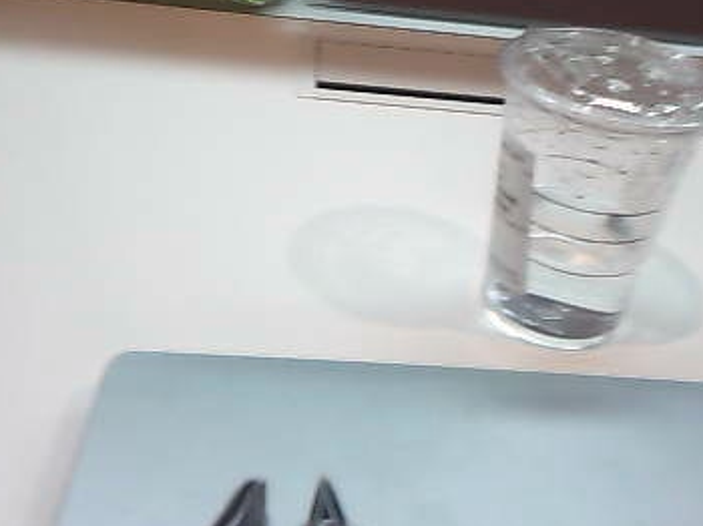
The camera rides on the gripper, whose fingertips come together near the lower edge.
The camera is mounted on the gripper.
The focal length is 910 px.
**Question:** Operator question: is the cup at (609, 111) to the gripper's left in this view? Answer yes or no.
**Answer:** no

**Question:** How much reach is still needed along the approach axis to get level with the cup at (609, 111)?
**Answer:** 234mm

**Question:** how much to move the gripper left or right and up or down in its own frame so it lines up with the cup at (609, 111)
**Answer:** right: 91mm; down: 68mm

